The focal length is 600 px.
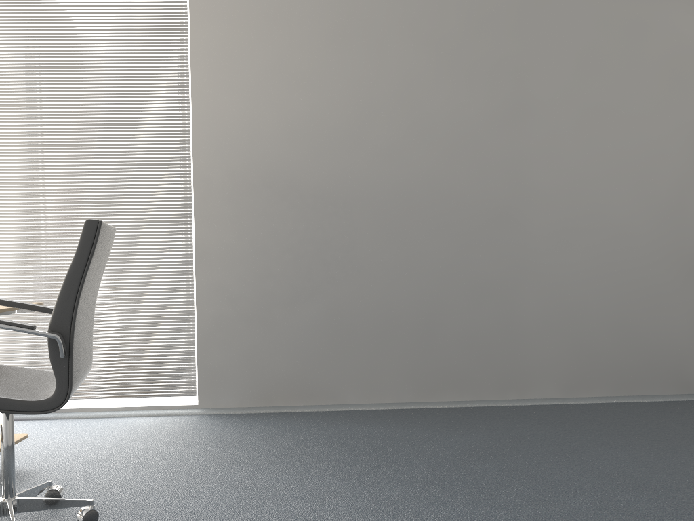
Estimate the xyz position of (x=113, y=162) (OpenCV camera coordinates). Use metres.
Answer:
(-1.39, -0.58, 3.57)

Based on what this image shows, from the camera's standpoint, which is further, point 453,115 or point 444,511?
point 453,115

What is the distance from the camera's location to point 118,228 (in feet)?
11.7

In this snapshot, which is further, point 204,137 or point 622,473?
point 204,137

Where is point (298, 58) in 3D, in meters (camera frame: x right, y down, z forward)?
(-0.29, -1.19, 3.54)

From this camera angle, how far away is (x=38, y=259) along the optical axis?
356cm

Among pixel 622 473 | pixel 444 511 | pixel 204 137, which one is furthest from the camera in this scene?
pixel 204 137

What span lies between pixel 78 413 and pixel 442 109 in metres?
2.78

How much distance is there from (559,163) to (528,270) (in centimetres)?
67

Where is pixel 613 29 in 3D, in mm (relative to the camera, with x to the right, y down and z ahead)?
(1601, -1386, 3609)

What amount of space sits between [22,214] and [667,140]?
3.88 metres

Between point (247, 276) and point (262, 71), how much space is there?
1.21 metres

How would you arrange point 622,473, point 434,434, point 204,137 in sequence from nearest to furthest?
1. point 622,473
2. point 434,434
3. point 204,137

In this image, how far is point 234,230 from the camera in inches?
139

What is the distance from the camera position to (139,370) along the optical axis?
359cm

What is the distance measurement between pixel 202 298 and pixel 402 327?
3.91 ft

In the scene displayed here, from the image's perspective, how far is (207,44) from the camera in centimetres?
352

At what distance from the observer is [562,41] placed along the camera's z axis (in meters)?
3.60

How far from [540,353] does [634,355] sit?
0.58 metres

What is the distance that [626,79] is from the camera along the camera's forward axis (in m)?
3.61

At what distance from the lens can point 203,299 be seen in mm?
3531

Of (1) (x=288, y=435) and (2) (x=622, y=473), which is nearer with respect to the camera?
(2) (x=622, y=473)

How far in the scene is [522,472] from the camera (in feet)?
8.19
